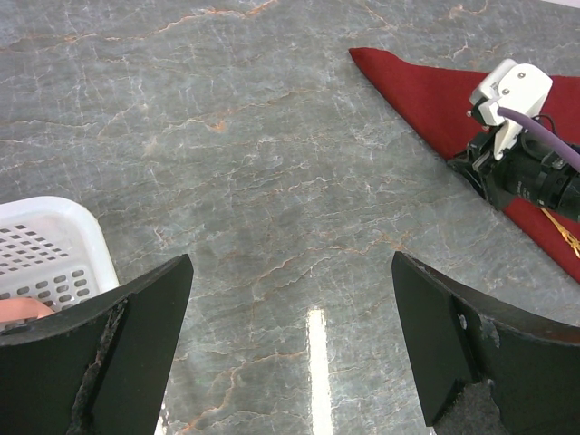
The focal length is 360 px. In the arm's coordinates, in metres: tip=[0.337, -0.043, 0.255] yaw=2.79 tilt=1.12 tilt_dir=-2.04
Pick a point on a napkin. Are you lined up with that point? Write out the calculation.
Napkin: at (417, 86)
Where the gripper would land if lowered vertically: (240, 286)
Gap right in the image: about 0.227 m
Gap up in the image: about 0.263 m
Image right, in the arm's axes = (cos(yaw), sin(yaw)) = (cos(2.79), sin(2.79)) = (-0.939, 0.344)
Image up, in the arm's axes = (-sin(yaw), cos(yaw)) = (-0.344, -0.939)
Move = gap right * image right + gap up * image up = 0.227 * (-0.939, 0.344) + 0.263 * (-0.344, -0.939) = (-0.304, -0.169) m
New position = tip + move = (0.337, -0.043) + (-0.304, -0.169) = (0.033, -0.212) m
Distance to move = sqrt((-0.304)^2 + (-0.169)^2) = 0.348 m
Lined up (within 0.02 m)? 0.348 >= 0.02, so no
